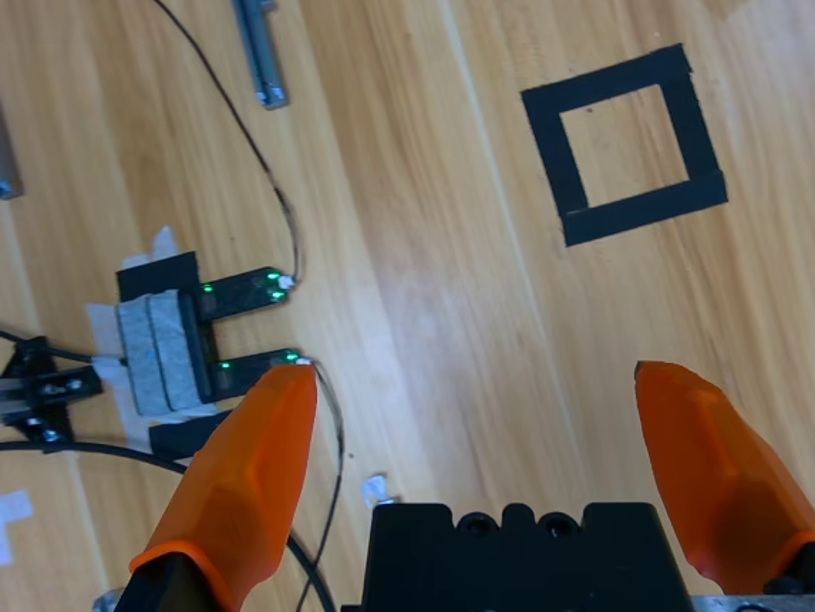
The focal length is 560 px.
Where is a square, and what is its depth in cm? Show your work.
Position in the image: (664, 67)
Endpoints: (545, 170), (703, 122)
Apparent size = sqrt((703 - 545)^2 + (170 - 122)^2) = 165 px
Actual size ≈ 10.1 cm
Distance from the camera = focal length * actual size / apparent size = 560 * 10.1 / 165 = 34.3 cm
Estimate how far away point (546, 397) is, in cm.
34.6
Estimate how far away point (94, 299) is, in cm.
36.4
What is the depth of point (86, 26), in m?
0.365
